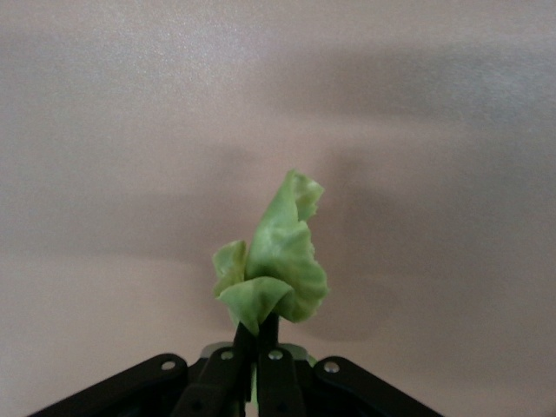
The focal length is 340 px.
(1) Which one is more in the foreground, the spot at (111, 330) or the leaf at (279, 261)?
Solution: leaf at (279, 261)
(2) At what distance from the camera does the spot at (33, 214) appear? [centimetres] Number only.
Solution: 23
(3) How far is the spot at (62, 43) from me, looking through this camera? [centimetres] Number only.
Solution: 19
(4) Could you check which is nearer to the camera, the spot at (312, 294) or the spot at (505, 158)?
Solution: spot at (312, 294)
(5) Report the depth value at the spot at (125, 109). [centimetres] Number only.
Solution: 20
(6) Camera-to-spot at (140, 96) range? [centimetres] Number only.
Solution: 20
(7) Tell me how far it is between the spot at (33, 214) and the leaf at (279, 261). [centimetres] Number only.
Solution: 20
